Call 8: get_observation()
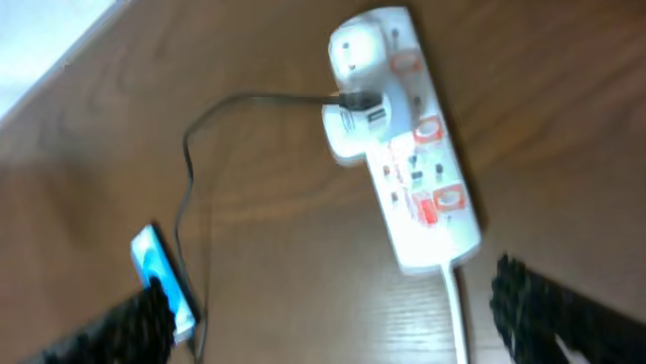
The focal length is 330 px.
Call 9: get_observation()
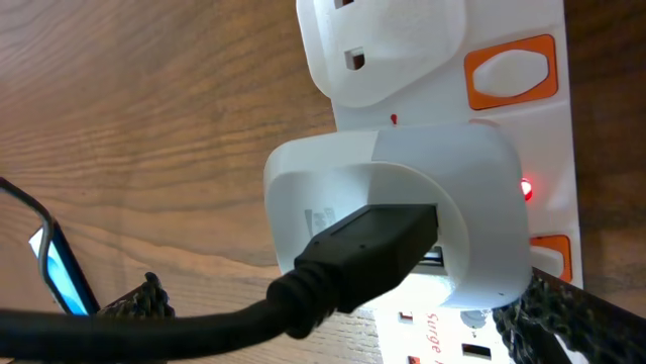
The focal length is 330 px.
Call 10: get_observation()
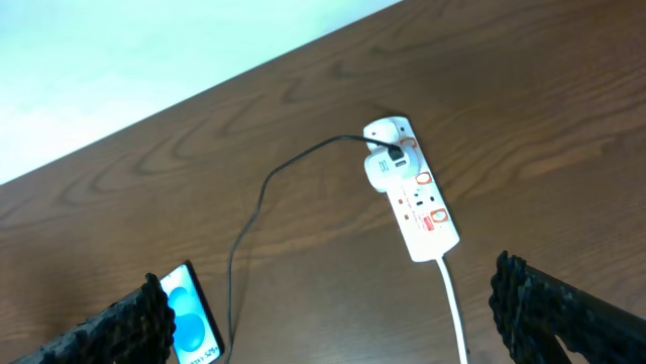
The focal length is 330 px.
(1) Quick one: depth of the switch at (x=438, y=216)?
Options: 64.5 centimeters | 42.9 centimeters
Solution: 42.9 centimeters
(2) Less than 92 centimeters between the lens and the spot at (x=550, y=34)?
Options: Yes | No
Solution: Yes
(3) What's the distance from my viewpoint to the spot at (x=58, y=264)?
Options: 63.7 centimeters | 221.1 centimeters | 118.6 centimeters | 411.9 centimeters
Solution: 63.7 centimeters
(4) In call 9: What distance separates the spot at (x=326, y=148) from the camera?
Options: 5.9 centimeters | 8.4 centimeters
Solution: 8.4 centimeters
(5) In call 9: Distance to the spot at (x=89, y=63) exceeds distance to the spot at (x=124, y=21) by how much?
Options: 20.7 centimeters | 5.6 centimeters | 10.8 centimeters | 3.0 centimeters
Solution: 3.0 centimeters
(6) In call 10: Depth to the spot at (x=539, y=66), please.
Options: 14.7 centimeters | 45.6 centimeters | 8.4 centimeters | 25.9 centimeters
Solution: 45.6 centimeters
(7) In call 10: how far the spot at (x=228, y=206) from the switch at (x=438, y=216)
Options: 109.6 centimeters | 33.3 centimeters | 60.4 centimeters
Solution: 33.3 centimeters
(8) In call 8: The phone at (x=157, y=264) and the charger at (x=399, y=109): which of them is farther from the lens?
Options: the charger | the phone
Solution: the phone
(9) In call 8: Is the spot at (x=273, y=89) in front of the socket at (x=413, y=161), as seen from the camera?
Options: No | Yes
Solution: No
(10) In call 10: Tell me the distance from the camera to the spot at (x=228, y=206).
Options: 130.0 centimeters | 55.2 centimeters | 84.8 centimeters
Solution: 55.2 centimeters
